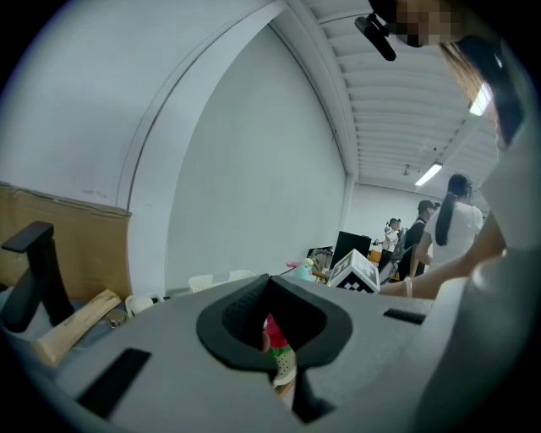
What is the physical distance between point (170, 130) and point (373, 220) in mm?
4745

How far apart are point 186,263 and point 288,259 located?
1.024m

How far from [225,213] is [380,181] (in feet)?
15.920

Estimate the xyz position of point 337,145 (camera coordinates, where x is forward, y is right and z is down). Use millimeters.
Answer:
(2181, 1367, -1378)

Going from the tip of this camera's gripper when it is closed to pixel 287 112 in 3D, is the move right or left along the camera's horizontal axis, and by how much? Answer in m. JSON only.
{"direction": "right", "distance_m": 0.137}

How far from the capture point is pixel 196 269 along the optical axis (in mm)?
533

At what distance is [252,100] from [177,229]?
770 mm

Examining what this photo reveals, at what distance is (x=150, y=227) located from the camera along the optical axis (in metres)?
0.226

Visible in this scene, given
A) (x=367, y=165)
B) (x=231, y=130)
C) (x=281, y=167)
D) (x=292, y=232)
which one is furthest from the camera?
(x=367, y=165)

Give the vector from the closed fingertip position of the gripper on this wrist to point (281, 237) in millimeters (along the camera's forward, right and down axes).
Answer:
(982, 102, 151)

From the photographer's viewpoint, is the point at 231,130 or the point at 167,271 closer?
the point at 167,271

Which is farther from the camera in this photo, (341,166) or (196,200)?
(341,166)

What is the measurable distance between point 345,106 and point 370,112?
0.539m

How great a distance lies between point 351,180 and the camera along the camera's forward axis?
10.786 feet

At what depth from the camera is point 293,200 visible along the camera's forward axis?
1.133 metres

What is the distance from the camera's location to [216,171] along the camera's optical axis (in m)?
0.535

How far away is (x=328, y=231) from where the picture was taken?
253.6 centimetres

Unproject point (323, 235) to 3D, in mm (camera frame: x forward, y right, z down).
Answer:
(2250, 1010, 406)

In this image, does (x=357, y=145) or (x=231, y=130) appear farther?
(x=357, y=145)

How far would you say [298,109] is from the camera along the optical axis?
94.4cm

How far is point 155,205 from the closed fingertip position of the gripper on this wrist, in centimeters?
29.7

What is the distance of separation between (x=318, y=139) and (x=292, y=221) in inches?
41.83

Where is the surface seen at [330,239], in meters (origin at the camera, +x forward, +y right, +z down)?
(2.982, 1.552, 0.654)

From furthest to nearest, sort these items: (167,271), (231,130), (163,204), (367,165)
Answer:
(367,165) > (231,130) > (167,271) > (163,204)

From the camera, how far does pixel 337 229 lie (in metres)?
3.279

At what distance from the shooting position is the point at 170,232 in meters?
0.424

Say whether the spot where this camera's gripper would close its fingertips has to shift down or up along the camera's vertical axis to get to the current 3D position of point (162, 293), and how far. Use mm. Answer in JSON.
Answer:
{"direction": "down", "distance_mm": 163}
